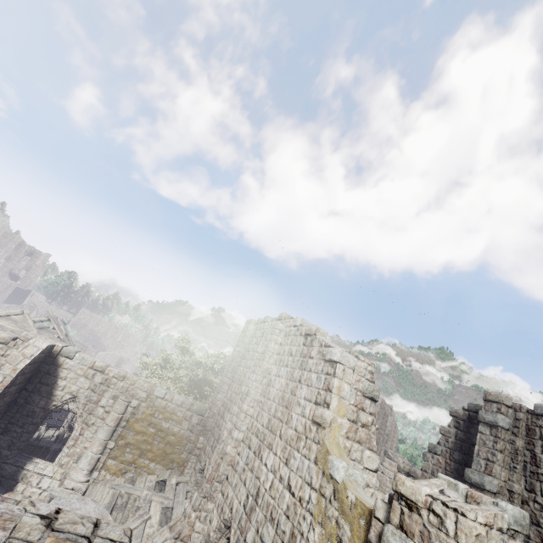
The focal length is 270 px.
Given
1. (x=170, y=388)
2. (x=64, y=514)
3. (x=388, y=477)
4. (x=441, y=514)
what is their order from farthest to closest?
(x=170, y=388) > (x=388, y=477) > (x=441, y=514) > (x=64, y=514)

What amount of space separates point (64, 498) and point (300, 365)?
8.18m

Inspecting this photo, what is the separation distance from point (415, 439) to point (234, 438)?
49.4m

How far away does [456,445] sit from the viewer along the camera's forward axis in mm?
13039

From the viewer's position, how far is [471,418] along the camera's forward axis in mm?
13078

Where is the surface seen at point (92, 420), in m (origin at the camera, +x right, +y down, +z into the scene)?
(-9.14, 7.59, 13.84)

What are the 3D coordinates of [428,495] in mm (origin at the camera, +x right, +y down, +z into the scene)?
(2543, 3612, 4387)

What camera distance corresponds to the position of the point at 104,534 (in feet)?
9.94

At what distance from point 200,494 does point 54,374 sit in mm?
9343

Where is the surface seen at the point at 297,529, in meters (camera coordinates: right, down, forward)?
(0.64, 6.36, 6.71)

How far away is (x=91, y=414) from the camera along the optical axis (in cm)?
1388

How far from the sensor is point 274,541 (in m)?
7.12

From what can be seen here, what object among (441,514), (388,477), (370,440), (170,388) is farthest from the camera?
(170,388)

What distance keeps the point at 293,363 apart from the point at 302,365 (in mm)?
698

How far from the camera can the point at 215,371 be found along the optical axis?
2411 cm

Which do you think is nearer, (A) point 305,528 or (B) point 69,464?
(A) point 305,528

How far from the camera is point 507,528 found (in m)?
4.05

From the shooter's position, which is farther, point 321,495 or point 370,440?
point 370,440

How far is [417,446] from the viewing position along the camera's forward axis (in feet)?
152

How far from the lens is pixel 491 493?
403 inches

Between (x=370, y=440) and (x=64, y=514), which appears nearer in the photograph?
(x=64, y=514)

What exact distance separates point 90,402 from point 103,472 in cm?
342

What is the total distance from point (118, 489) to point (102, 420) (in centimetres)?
320
